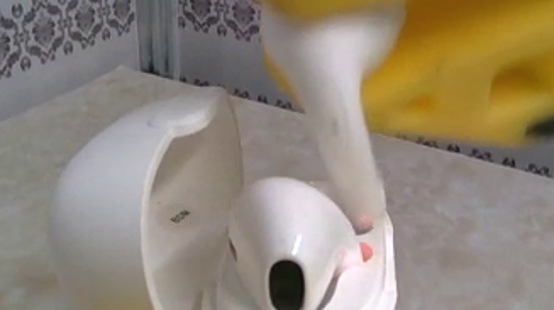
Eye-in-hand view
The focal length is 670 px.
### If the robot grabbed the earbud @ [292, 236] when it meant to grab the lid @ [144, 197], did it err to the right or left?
right

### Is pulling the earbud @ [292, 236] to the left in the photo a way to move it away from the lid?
no

